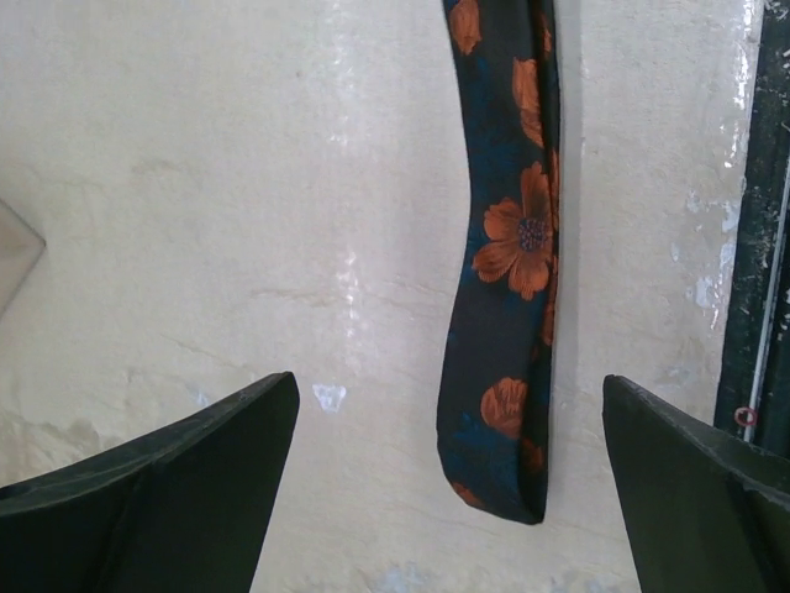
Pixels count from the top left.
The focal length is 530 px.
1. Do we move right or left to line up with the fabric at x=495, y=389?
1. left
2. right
2
